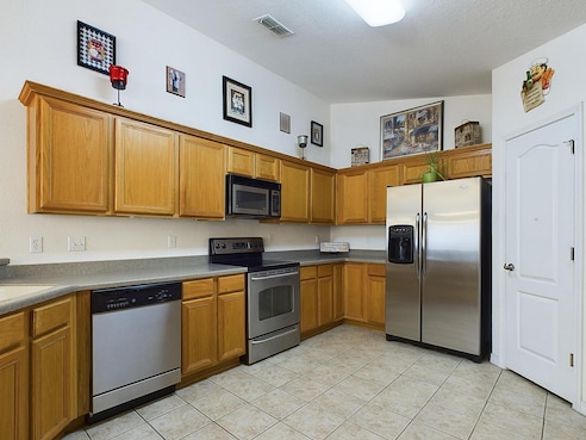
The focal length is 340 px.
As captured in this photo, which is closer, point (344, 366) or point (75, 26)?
point (75, 26)

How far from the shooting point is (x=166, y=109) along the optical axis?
9.97 ft

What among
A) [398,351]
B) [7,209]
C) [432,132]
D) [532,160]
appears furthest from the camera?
[432,132]

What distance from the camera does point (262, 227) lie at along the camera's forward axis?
4074 millimetres

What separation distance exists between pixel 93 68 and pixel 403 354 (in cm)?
379

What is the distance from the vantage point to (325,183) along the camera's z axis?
15.4 feet

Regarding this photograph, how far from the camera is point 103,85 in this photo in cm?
262

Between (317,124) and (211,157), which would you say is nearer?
(211,157)

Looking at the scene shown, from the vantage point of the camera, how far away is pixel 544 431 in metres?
2.30

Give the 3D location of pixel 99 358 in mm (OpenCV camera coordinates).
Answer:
(-1233, 875, 2101)

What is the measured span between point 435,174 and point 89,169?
3.28 metres

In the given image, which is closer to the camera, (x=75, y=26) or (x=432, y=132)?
(x=75, y=26)

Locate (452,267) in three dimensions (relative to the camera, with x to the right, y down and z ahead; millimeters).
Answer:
(1537, 463, 3510)

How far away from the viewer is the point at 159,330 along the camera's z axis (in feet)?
7.87

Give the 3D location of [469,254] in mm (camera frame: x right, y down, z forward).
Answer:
(1659, 325, 3414)

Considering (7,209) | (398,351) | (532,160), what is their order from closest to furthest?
(7,209)
(532,160)
(398,351)

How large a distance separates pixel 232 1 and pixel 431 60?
2005 mm

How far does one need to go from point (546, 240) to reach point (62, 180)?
142 inches

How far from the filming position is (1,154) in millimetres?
2124

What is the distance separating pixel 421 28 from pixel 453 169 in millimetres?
1641

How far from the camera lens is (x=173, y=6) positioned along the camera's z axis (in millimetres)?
2899

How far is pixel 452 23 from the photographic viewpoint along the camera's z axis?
287 cm

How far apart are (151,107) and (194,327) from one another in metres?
1.91
